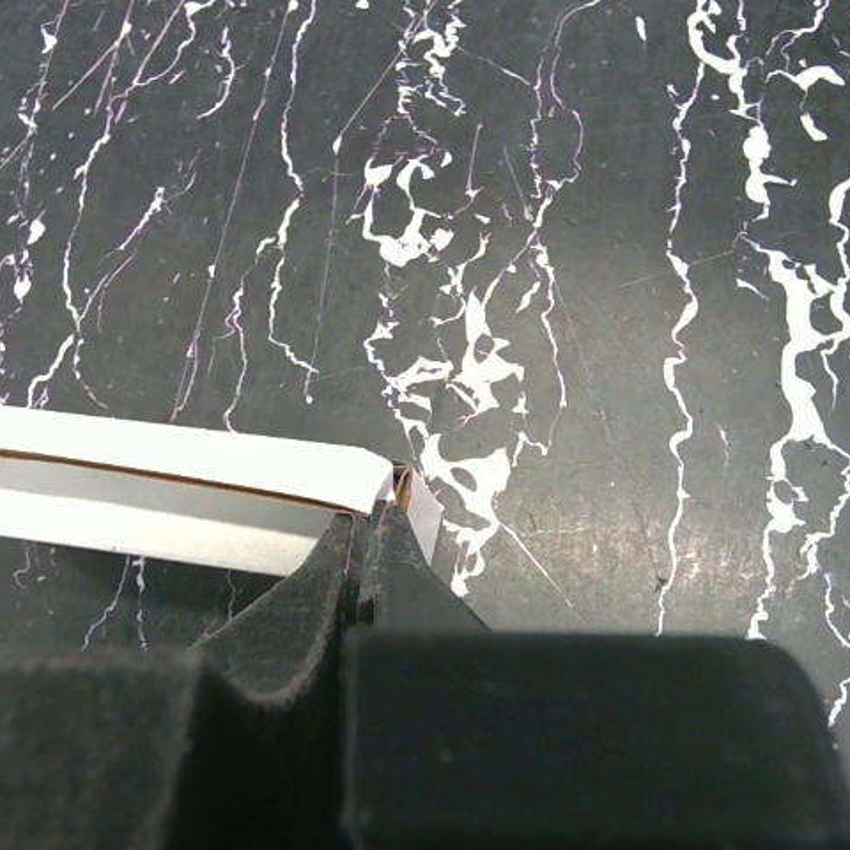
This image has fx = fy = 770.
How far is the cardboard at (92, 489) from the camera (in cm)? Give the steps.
Actual span ≈ 2.7 cm
Endpoints: (85, 548), (101, 418)
Apparent span = √((101 − 85)² + (548 − 418)²) = 131 px
Distance = focal length × actual span ÷ apparent span = 770 × 2.7 ÷ 131 = 15.9 cm
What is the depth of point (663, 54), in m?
0.27
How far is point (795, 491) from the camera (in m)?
0.22
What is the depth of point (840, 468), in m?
0.23
